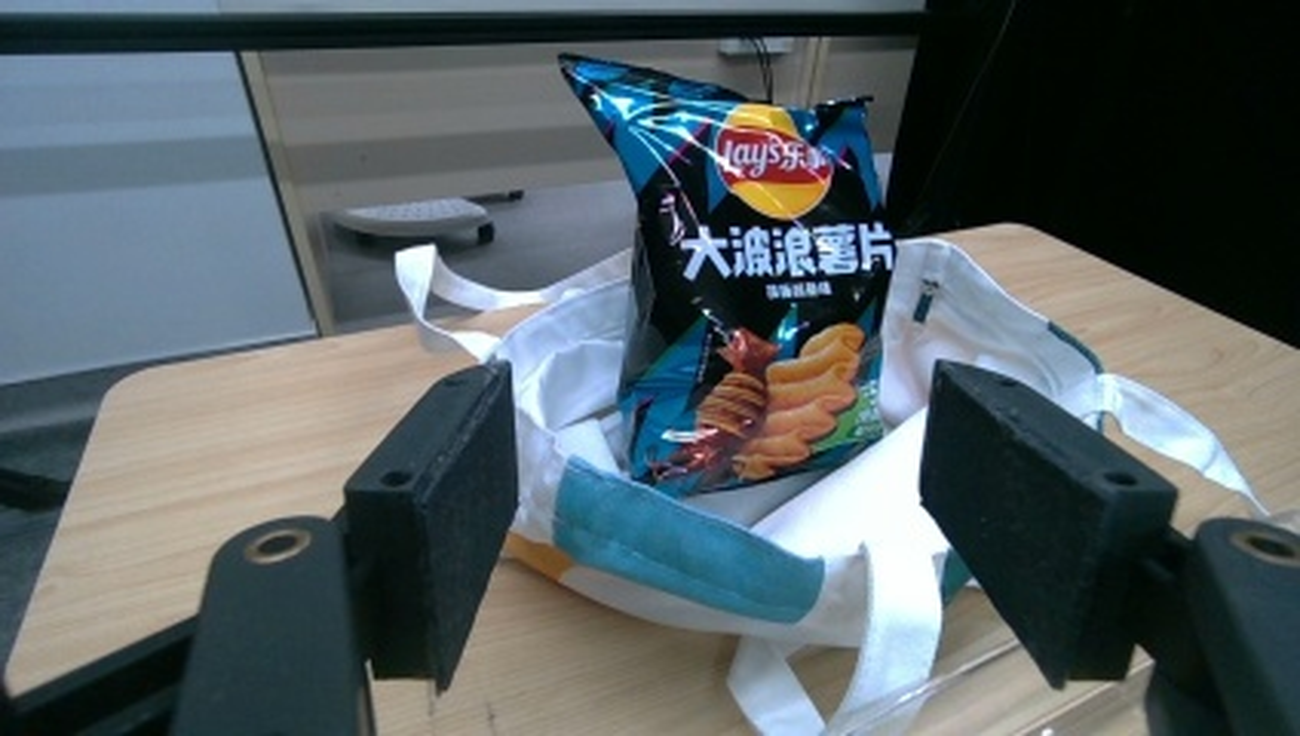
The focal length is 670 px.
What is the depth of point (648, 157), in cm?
27.7
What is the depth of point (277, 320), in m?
1.35
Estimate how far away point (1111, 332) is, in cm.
51.8
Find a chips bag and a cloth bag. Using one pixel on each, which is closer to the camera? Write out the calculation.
Chips bag: pixel (764, 240), depth ≈ 29.2 cm
Cloth bag: pixel (801, 565), depth ≈ 21.0 cm
Comparison: 21.0 < 29.2
Answer: cloth bag
